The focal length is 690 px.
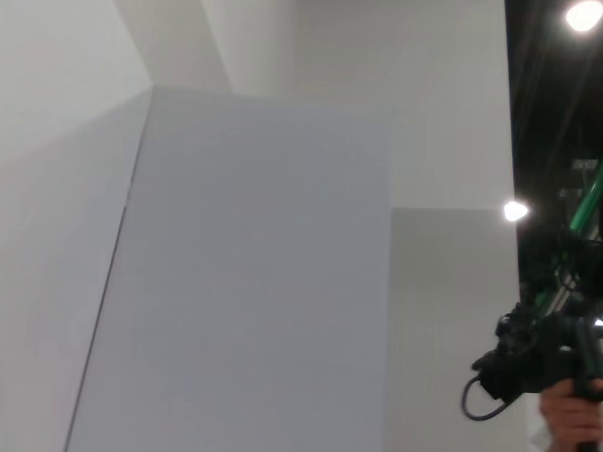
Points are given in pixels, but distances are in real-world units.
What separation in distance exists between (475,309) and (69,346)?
1.276 m

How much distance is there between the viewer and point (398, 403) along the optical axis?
1.752 metres

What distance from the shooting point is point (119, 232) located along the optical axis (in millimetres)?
974

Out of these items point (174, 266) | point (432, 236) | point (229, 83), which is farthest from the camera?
point (432, 236)

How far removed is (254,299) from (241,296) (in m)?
0.019

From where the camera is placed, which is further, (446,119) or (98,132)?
(446,119)

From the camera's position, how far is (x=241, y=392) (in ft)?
2.832

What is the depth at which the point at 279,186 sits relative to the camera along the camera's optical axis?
102.0cm

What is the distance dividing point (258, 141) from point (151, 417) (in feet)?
1.438

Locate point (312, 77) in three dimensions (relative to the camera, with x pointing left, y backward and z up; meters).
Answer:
(-0.038, -2.358, 0.504)

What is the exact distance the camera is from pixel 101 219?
91.9 centimetres

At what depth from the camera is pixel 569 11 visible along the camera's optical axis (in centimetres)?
373.4

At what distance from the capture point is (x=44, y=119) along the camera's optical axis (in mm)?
778

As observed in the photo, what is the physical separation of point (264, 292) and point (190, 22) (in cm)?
68.1

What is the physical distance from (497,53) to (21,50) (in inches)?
73.20

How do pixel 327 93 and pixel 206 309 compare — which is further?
pixel 327 93

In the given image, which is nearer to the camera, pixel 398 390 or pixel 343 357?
pixel 343 357

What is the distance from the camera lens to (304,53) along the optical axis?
7.914 ft

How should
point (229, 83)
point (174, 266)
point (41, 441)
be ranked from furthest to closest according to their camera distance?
point (229, 83), point (174, 266), point (41, 441)

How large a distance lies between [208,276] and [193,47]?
625 millimetres

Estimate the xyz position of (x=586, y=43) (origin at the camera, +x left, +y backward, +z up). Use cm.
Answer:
(-161.3, -397.7, 103.3)

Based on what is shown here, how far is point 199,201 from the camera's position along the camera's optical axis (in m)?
1.005

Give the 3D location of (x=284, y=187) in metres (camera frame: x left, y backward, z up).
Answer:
(0.025, -1.019, 0.056)
